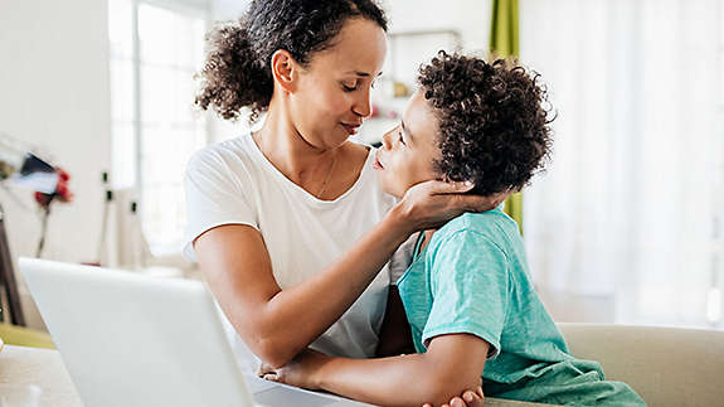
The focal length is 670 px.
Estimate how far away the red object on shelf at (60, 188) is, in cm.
347.5
